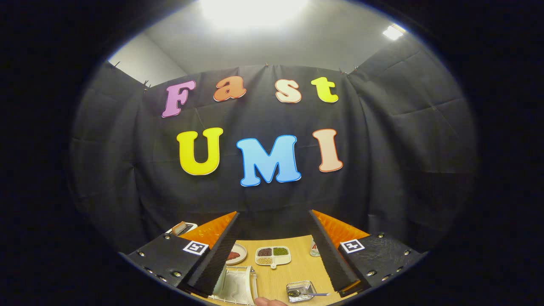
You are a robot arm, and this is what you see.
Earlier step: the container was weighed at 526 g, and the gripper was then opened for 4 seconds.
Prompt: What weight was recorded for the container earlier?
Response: 526 g

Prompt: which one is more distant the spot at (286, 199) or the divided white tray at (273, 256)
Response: the spot at (286, 199)

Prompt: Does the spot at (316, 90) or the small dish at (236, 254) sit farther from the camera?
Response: the spot at (316, 90)

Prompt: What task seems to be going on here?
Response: Possibly handling small containers on a table

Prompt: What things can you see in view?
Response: Gripper jaws, square markers, divided tray, small containers, table, black curtain, colorful letters, ceiling lights

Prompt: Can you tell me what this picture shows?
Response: A fisheye view shows an open two-jawed gripper over a table with a few dishes and containers, in front of a black curtain with colorful letters on it.

